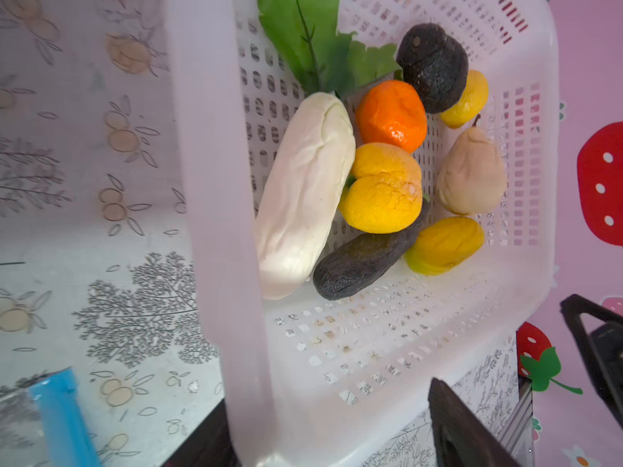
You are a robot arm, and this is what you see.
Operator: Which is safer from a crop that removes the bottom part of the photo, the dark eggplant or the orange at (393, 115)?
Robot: the orange
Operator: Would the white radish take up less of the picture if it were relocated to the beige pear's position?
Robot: yes
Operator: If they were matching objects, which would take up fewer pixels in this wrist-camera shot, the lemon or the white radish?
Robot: the lemon
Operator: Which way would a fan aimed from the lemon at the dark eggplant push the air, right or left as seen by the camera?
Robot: left
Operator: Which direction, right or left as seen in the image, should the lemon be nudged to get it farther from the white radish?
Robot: right
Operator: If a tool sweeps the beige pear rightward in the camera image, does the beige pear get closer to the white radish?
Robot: no
